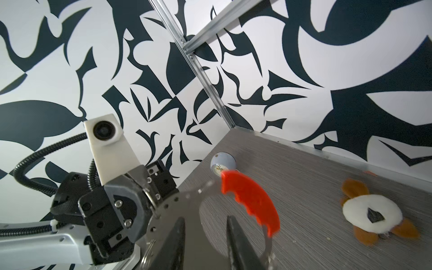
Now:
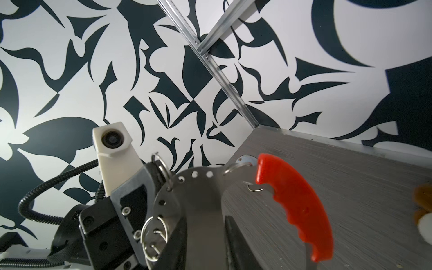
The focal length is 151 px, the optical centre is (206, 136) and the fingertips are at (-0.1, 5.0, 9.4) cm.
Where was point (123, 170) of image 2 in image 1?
[116, 162]
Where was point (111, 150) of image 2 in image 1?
[103, 142]
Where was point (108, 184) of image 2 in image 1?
[102, 173]
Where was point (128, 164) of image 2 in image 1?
[120, 156]
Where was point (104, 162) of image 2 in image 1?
[97, 153]
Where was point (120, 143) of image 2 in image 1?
[112, 135]
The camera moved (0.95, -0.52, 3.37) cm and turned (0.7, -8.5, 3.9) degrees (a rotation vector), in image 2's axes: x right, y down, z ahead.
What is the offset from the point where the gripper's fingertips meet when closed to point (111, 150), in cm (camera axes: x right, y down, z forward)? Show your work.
In image 1: (103, 142)
Lens distortion: small
Without the rotation = (103, 142) rotated by (-0.7, 8.5, -3.9) degrees = (134, 149)
Parallax in x = 134 - 111 = 23 px
Pixels from centre = 134 - 206 = -72 px
Depth = (focal length * move right - pixels from centre * move ahead) / parallax = (151 * 0.95 - (-72) * 3.37) / 23 = (143.45 - (-242.64)) / 23 = 386.09 / 23 = 16.8 cm
Right of the camera = (x - centre x) * depth / focal length = (111 - 206) * 16.8 / 151 = -10.6 cm
Down from the camera = (y - centre y) * depth / focal length = (150 - 136) * 16.8 / 151 = 1.6 cm
From the fingertips = (right, down, depth) - fingertips = (-10.6, 1.6, 16.8) - (-0.1, 5.0, 9.4) = (-10.5, -3.4, 7.4) cm
Between the fingers? no
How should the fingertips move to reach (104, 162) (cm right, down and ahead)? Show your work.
In image 1: (97, 153)
Lens distortion: small
Without the rotation = (97, 153) rotated by (-0.7, 8.5, -3.9) degrees = (129, 159)
Parallax in x = 129 - 104 = 25 px
Pixels from centre = 129 - 206 = -77 px
Depth = (focal length * move right - pixels from centre * move ahead) / parallax = (151 * 0.95 - (-77) * 3.37) / 25 = (143.45 - (-259.49)) / 25 = 402.94 / 25 = 16.1 cm
Right of the camera: about -10.8 cm
Down from the camera: about 2.6 cm
From the fingertips = (right, down, depth) - fingertips = (-10.8, 2.6, 16.1) - (-0.1, 5.0, 9.4) = (-10.7, -2.4, 6.7) cm
Between the fingers? no
